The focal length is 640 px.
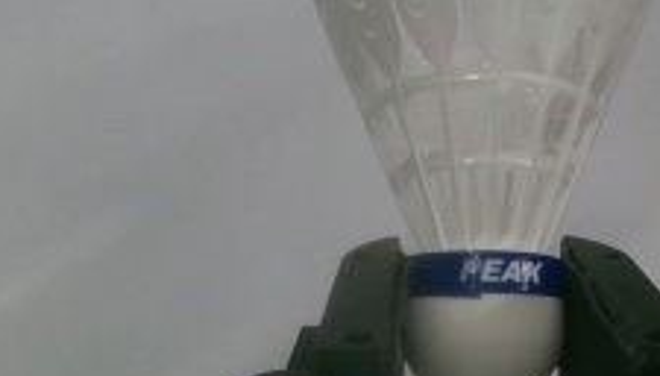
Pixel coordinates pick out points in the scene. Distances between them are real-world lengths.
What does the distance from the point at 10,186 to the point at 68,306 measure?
0.048m

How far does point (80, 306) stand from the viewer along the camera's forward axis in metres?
0.205

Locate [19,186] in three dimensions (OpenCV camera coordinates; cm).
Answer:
(-10.1, 0.0, 22.5)

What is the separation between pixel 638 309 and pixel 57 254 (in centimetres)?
18.7

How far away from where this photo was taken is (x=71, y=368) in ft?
0.641

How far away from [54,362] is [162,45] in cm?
12.7

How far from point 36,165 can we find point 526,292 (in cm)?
19.5

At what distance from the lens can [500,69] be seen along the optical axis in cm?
7.4

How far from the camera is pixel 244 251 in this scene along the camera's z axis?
22.1 cm

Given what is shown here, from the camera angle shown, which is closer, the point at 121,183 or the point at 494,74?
the point at 494,74

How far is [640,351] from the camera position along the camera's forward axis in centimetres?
6.6

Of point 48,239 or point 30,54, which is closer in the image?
point 48,239

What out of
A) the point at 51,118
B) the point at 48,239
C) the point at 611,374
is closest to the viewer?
the point at 611,374

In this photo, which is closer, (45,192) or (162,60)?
(45,192)

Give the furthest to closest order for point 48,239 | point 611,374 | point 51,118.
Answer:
1. point 51,118
2. point 48,239
3. point 611,374

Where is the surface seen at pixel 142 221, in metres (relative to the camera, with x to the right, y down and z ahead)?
(-0.062, 0.012, 0.223)

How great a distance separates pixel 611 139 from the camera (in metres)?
0.267

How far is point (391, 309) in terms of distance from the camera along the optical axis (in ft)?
0.267

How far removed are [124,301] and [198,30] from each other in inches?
4.58

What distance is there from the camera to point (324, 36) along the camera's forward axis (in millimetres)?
276

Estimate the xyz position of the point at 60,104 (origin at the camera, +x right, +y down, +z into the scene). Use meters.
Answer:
(-0.094, -0.029, 0.244)

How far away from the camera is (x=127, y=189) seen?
22.9 centimetres

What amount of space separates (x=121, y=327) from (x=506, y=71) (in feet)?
0.540
